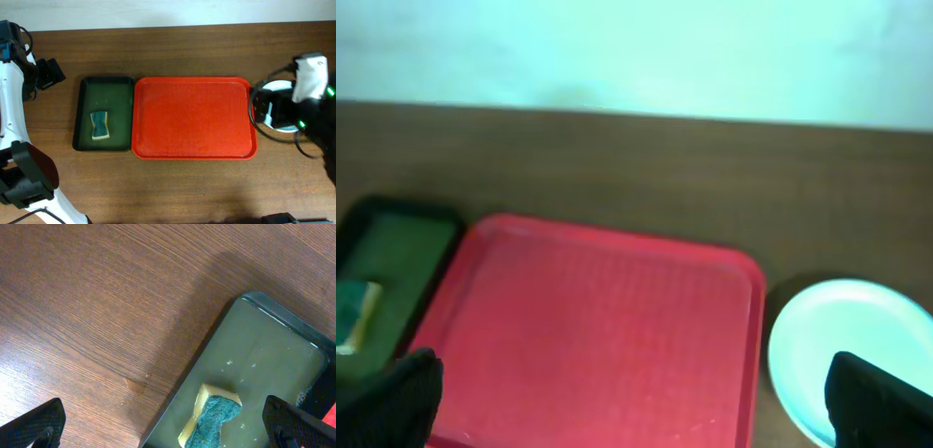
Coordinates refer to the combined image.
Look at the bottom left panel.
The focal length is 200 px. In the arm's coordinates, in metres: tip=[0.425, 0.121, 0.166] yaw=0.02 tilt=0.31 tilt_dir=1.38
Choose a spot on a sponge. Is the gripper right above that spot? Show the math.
Sponge: pixel (214, 417)
Spot straight below the gripper: (156, 341)
Offset right in the picture ≈ 0.075 m
Offset up in the picture ≈ -0.094 m
Picture right, in the arm's axes = (cos(yaw), sin(yaw)) = (cos(0.02), sin(0.02)) = (1.000, 0.020)
Picture up, in the arm's axes = (-sin(yaw), cos(yaw)) = (-0.020, 1.000)
Move = offset right × picture right + offset up × picture up = 0.075 × (1.000, 0.020) + (-0.094) × (-0.020, 1.000) = (0.077, -0.092) m
Target = tip + move = (0.425, 0.121) + (0.077, -0.092) = (0.502, 0.029) m
Length of the move = √(0.077² + (-0.092)²) = 0.120 m
Lined up (within 0.02 m)? 0.120 ≥ 0.02, so no
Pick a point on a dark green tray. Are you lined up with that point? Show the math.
Dark green tray: pixel (264, 367)
Spot straight below the gripper: (156, 341)
Offset right in the picture ≈ 0.151 m
Offset up in the picture ≈ -0.037 m
Picture right, in the arm's axes = (cos(yaw), sin(yaw)) = (cos(0.02), sin(0.02)) = (1.000, 0.020)
Picture up, in the arm's axes = (-sin(yaw), cos(yaw)) = (-0.020, 1.000)
Move = offset right × picture right + offset up × picture up = 0.151 × (1.000, 0.020) + (-0.037) × (-0.020, 1.000) = (0.152, -0.034) m
Target = tip + move = (0.425, 0.121) + (0.152, -0.034) = (0.577, 0.087) m
Length of the move = √(0.152² + (-0.034)²) = 0.156 m
Lined up (within 0.02 m)? 0.156 ≥ 0.02, so no
